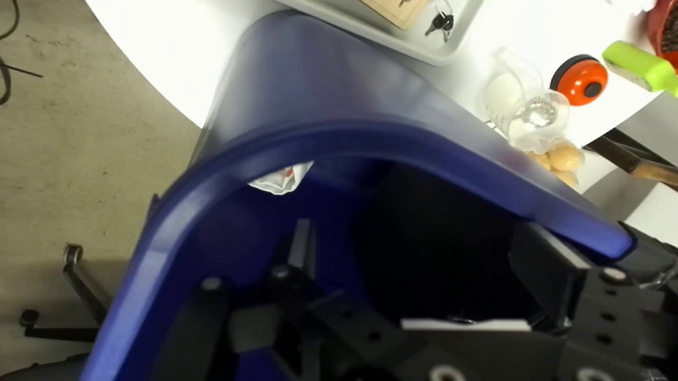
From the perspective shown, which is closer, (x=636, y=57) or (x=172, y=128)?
(x=636, y=57)

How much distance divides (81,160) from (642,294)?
156.3 centimetres

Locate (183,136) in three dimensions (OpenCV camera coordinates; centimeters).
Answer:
(-54.5, -19.3, 135.9)

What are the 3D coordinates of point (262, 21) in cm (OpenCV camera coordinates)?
(-9.1, -20.1, 45.9)

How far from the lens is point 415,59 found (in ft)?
1.49

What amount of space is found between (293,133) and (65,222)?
168.1 centimetres

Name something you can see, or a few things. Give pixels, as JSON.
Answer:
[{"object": "creased white-and-red tea towel", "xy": [283, 180]}]

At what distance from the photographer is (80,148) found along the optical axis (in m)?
1.31

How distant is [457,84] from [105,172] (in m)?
1.32

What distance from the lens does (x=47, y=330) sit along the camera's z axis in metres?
1.68

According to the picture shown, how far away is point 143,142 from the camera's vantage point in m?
1.34

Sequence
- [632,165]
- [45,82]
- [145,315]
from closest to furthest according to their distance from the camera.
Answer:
[145,315] < [632,165] < [45,82]

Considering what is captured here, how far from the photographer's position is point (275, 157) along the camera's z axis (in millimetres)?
121

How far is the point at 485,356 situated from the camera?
0.09 m

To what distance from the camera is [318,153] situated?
0.12 meters

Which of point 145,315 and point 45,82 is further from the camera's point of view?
point 45,82

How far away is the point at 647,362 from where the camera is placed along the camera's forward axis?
11.9cm

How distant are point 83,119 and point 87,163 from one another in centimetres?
16.9
